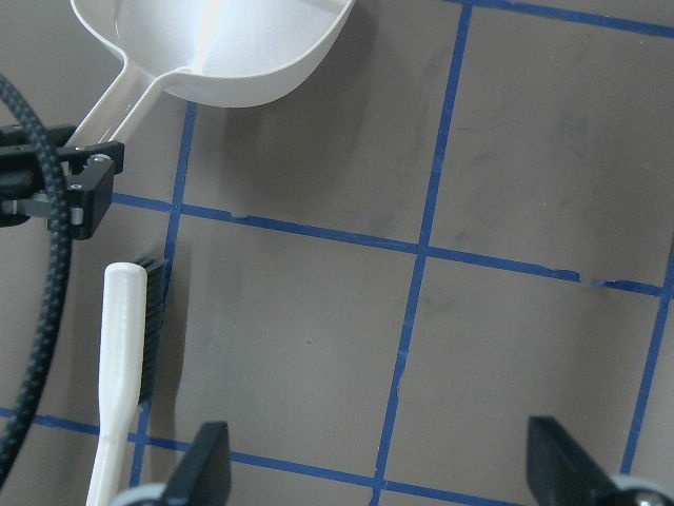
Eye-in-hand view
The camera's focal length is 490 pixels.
Sideways move to line up with the white brush handle seen at (122, 322), please. Give it in m. No need to be exact.
0.20 meters to the left
Along the gripper's pointing direction, would the white brush handle seen at (122, 322) lie beyond a 0.1 meters advance?
Yep
